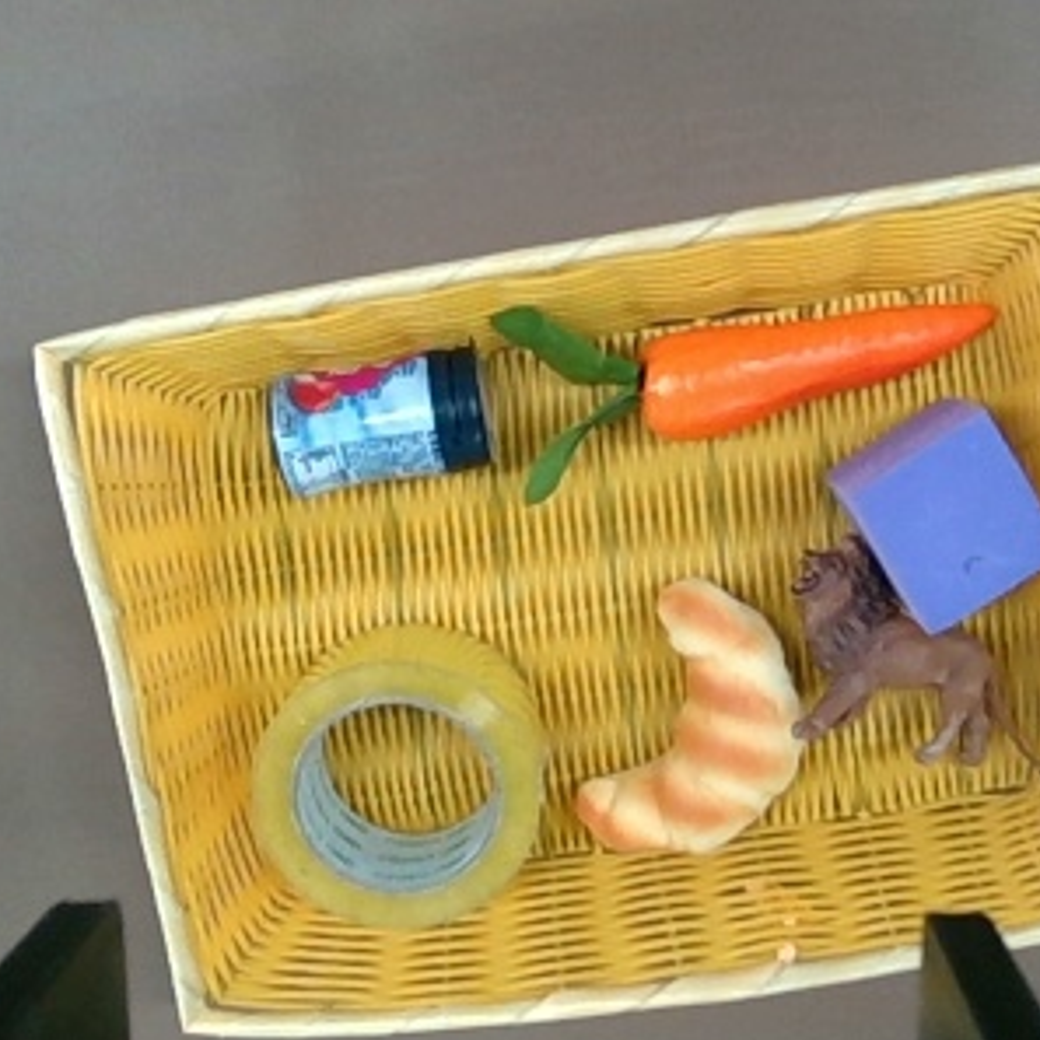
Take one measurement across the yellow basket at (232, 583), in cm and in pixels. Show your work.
Physical size ~ 28.9 cm
Edges: (570, 246), (700, 998)
Size in the image = sqrt((700 - 570)**2 + (998 - 246)**2) = 763 px
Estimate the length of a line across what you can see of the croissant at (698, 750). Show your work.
Physical size ~ 10.5 cm
Edges: (657, 849), (757, 614)
Size in the image = sqrt((757 - 657)**2 + (849 - 614)**2) = 255 px
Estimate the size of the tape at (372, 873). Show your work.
Physical size ~ 11.7 cm
Edges: (399, 628), (399, 926)
Size in the image = 926 - 628 = 298 px
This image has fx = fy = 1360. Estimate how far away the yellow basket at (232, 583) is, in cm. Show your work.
Distance from the camera = focal length * physical size / size in the image = 1360 * 28.9 / 763 = 51.5 cm
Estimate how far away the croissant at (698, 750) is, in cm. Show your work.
Distance from the camera = focal length * physical size / size in the image = 1360 * 10.5 / 255 = 56.0 cm
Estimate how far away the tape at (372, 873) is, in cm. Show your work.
Distance from the camera = focal length * physical size / size in the image = 1360 * 11.7 / 298 = 53.4 cm
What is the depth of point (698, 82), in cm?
53.0
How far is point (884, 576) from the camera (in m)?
0.529
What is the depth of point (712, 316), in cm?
53.7
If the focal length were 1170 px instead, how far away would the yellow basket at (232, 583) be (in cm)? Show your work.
Distance from the camera = focal length * physical size / size in the image = 1170 * 28.9 / 763 = 44.3 cm
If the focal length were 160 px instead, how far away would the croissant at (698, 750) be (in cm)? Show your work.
Distance from the camera = focal length * physical size / size in the image = 160 * 10.5 / 255 = 6.6 cm
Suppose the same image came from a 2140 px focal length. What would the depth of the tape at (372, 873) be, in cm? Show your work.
Distance from the camera = focal length * physical size / size in the image = 2140 * 11.7 / 298 = 84.0 cm
